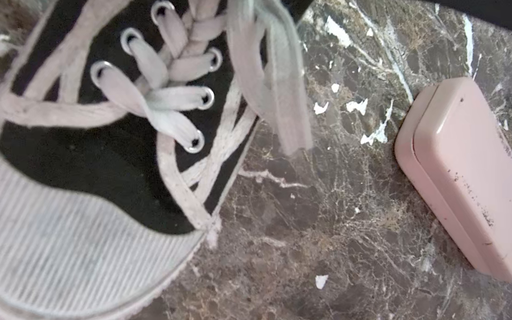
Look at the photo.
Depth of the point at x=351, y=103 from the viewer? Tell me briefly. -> Around 22.7 cm.
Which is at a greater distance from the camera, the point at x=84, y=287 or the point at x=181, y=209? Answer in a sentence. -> It's the point at x=181, y=209.
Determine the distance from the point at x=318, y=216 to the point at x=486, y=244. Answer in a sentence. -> It comes to 14.8 cm.
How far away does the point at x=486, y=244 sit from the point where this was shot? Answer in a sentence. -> I'd say 27.6 cm.
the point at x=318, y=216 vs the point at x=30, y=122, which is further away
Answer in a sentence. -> The point at x=318, y=216 is the farther one.
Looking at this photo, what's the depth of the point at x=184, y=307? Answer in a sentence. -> That's 15.4 cm.
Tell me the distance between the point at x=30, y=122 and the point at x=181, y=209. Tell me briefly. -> Close to 5.8 cm.
